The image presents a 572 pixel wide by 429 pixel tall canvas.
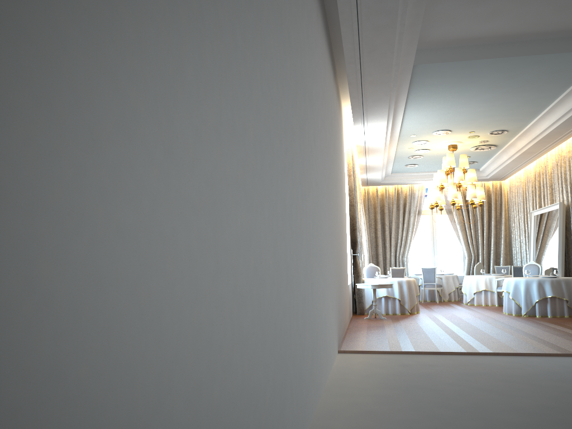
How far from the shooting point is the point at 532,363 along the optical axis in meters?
5.95

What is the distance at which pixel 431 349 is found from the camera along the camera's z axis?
268 inches

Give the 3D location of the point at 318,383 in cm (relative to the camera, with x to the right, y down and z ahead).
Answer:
(29, 150, 440)

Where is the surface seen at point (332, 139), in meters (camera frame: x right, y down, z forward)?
(0.67, -1.08, 7.13)

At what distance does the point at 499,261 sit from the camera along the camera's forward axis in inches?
681

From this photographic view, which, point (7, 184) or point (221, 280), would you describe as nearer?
point (7, 184)

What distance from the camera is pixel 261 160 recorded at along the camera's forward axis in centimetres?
236

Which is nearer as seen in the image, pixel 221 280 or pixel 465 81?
pixel 221 280

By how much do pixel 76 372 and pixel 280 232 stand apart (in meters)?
1.97

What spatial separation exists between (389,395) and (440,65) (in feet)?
17.9

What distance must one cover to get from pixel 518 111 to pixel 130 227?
10.8m

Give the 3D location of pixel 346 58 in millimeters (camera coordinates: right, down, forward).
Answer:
(854, -2192, 6981)

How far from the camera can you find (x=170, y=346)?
1237mm

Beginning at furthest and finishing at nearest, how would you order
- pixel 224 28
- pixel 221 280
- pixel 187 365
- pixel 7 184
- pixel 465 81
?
pixel 465 81
pixel 224 28
pixel 221 280
pixel 187 365
pixel 7 184

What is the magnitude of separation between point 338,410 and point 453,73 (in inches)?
244

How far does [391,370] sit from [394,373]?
0.58 ft

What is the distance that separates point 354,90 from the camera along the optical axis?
8.22 m

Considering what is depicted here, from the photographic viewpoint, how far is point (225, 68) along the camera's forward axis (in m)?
1.80

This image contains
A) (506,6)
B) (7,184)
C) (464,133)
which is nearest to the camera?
(7,184)

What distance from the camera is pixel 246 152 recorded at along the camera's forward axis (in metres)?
2.06

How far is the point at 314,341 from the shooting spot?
4212mm

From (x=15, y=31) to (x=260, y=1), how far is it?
6.24ft
